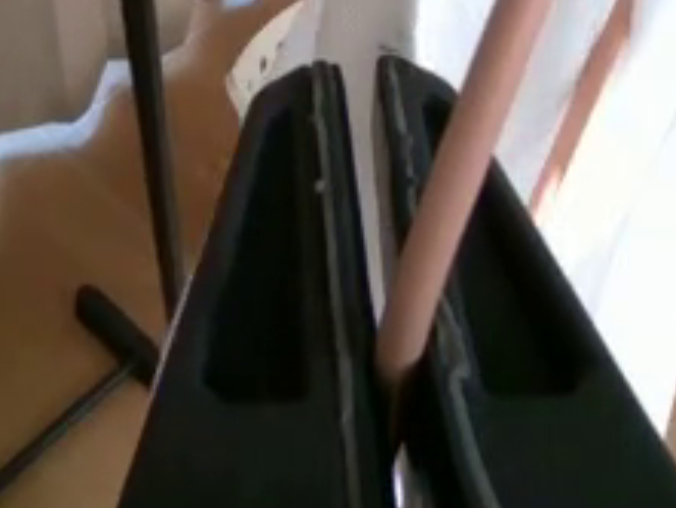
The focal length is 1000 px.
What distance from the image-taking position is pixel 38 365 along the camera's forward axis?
4.135ft

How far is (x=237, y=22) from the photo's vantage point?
1.576 meters

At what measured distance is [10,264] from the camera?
1334 mm

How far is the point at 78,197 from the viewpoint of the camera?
4.580ft

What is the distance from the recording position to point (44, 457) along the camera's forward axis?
120.2 centimetres

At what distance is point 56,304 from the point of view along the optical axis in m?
1.308
